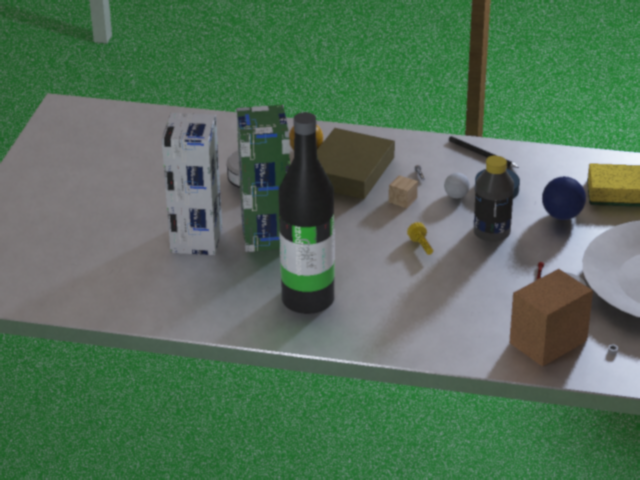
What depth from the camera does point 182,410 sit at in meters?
3.34

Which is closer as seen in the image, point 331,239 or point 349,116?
point 331,239

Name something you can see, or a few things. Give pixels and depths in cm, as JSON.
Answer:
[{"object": "ball", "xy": [456, 185], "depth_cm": 249.8}, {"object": "bolt", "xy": [419, 236], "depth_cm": 241.0}]

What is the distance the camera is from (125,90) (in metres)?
4.39

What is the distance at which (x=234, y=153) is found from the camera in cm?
257.1

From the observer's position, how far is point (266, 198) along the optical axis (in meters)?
2.36

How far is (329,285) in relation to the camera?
228.4 cm

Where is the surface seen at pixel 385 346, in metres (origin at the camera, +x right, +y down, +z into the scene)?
(0.090, 0.147, 2.234)

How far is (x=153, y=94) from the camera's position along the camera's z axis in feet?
14.34

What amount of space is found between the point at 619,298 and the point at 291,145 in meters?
0.61

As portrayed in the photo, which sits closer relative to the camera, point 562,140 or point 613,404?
point 613,404

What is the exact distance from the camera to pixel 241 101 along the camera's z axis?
433.7cm

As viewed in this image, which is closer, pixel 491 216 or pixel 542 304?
pixel 542 304

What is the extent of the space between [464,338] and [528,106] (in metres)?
2.14

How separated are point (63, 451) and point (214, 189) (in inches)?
42.02

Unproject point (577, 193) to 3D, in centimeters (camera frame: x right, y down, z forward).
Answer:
(38.7, -7.0, 243.5)

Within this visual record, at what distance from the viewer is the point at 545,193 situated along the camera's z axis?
2.45 meters

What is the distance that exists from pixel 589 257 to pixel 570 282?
0.17 m
